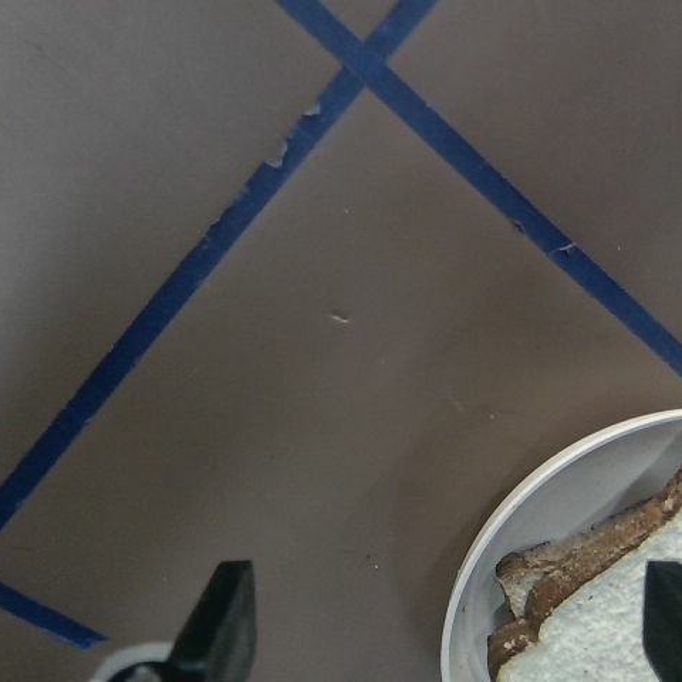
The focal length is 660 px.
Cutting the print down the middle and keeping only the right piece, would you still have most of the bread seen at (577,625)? Yes
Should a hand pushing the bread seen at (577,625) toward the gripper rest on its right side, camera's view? Yes
